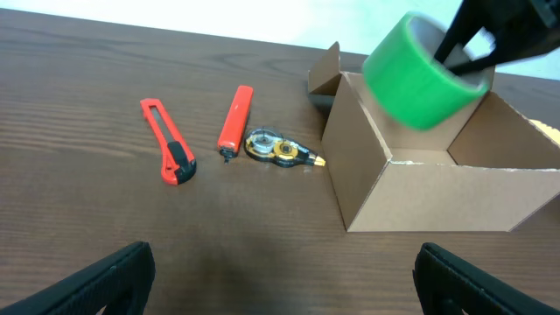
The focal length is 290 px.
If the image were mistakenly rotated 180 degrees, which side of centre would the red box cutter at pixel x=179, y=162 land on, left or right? right
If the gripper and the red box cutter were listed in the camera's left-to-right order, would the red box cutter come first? yes
